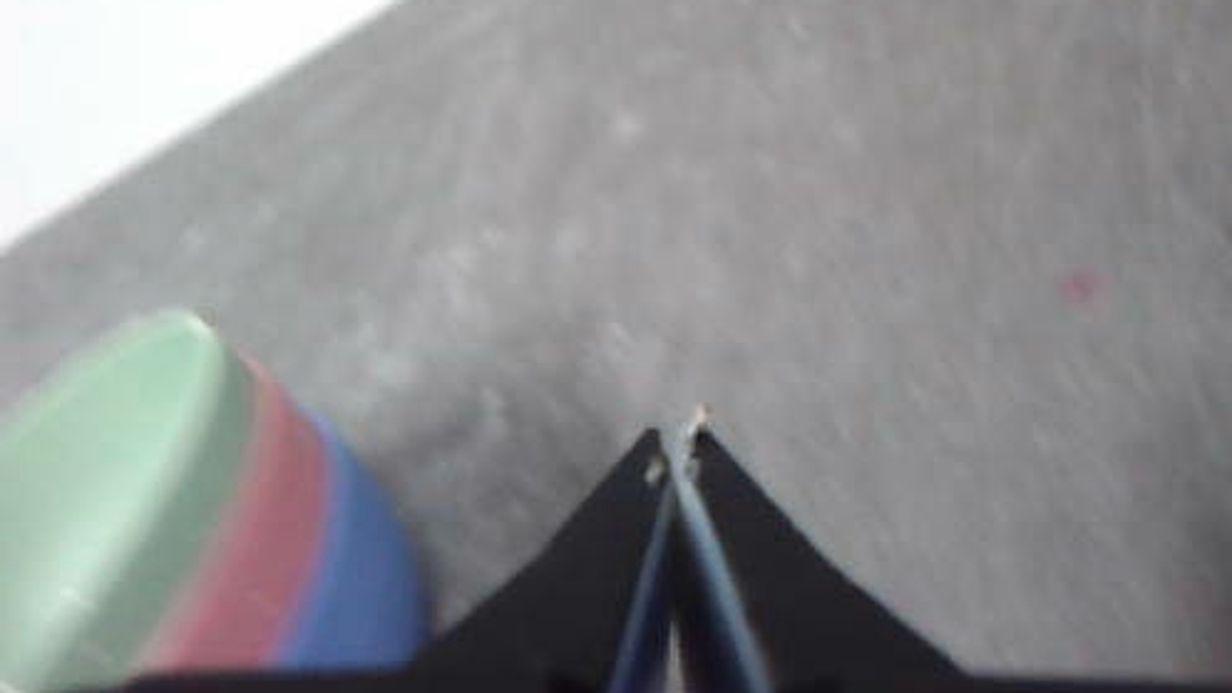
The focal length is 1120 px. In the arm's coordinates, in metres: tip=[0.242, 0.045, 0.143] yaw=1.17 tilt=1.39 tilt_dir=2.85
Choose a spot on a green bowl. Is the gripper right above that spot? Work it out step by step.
Green bowl: at (23, 545)
Going straight down, the gripper lands: below the picture
Gap right in the picture ≈ -0.257 m
Gap up in the picture ≈ 0.138 m
Picture right, in the arm's axes = (cos(yaw), sin(yaw)) = (cos(1.17), sin(1.17)) = (0.390, 0.921)
Picture up, in the arm's axes = (-sin(yaw), cos(yaw)) = (-0.921, 0.390)
Move = gap right × picture right + gap up × picture up = -0.257 × (0.390, 0.921) + 0.138 × (-0.921, 0.390) = (-0.227, -0.183) m
New position = tip + move = (0.242, 0.045) + (-0.227, -0.183) = (0.015, -0.138) m
Distance to move = √((-0.227)² + (-0.183)²) = 0.292 m
Lined up (within 0.02 m)? 0.292 ≥ 0.02, so no
